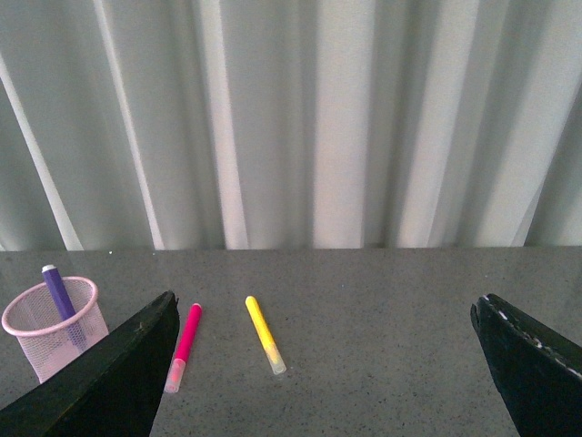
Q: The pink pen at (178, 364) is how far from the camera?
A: 421mm
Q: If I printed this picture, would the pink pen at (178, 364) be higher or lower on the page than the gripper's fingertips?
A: lower
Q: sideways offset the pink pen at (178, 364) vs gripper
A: left 140mm
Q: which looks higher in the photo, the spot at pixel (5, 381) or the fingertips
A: the fingertips
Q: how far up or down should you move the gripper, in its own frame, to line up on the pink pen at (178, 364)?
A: down 284mm
